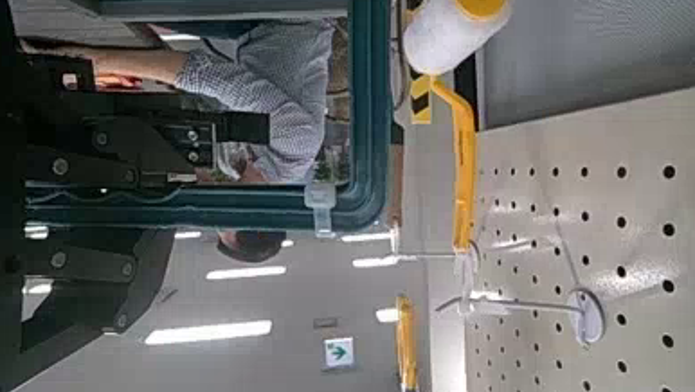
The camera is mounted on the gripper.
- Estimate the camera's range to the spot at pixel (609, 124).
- ~22.6 centimetres
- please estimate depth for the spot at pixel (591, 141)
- ~24.1 centimetres
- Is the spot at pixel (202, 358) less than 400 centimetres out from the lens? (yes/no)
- yes
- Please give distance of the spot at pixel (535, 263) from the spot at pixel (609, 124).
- ~12.6 centimetres
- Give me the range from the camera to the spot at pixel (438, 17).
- ~19.8 centimetres
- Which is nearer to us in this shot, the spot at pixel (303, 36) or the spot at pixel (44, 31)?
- the spot at pixel (44, 31)
